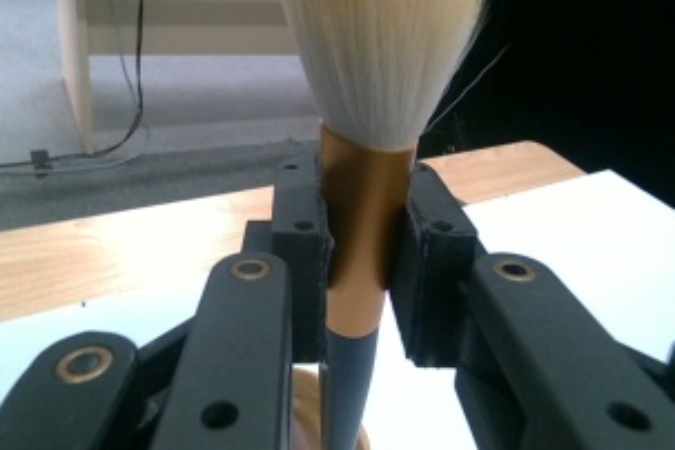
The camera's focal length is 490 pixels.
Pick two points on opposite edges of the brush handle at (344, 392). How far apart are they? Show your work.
True size ≈ 1.1 cm
Endpoints: (322, 390), (367, 396)
Size in the image = √((367 − 322)² + (396 − 390)²) = 45 px
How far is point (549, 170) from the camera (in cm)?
58.9
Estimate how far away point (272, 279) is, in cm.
7.3
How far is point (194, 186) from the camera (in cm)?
159.7
